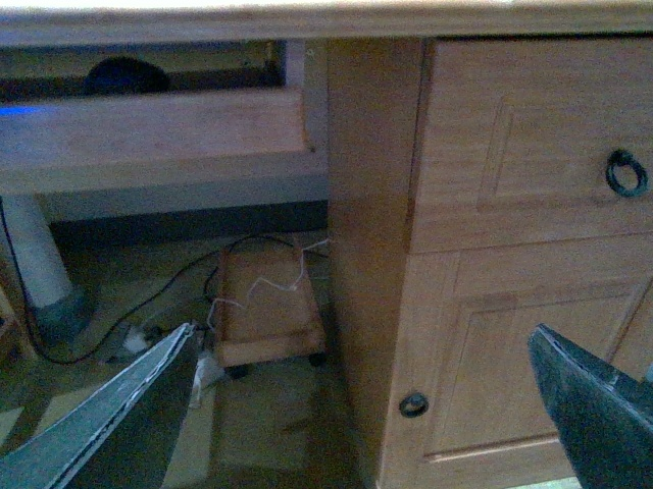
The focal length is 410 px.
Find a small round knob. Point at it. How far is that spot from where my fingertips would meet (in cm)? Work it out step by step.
Where the fingertips would meet: at (358, 340), depth ≈ 10.0 cm
Small round knob: at (412, 405), depth ≈ 56.0 cm
Ahead = object depth − fingertip depth = 56.0 − 10.0 = 46.0 cm
Right of the fingertips ≈ 11.1 cm
Down from the fingertips ≈ 19.4 cm
Straight-line distance = √(ahead² + right² + down²) = √(46.0² + 11.1² + 19.4²) = 51.1 cm
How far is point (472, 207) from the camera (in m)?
0.392
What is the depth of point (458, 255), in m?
0.423
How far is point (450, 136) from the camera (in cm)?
34.6
